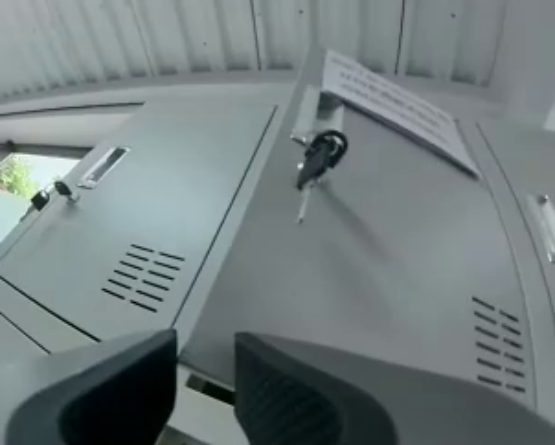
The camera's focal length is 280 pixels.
the surface at x=87, y=146 / the surface at x=68, y=111 distance: 0.3 m
the surface at x=147, y=54 z distance from camera: 1.4 m
measured depth of the surface at x=87, y=146: 1.8 m
camera depth of the surface at x=11, y=171: 1.8 m
depth at the surface at x=59, y=348: 0.2 m
estimated depth of the surface at x=68, y=111: 1.6 m
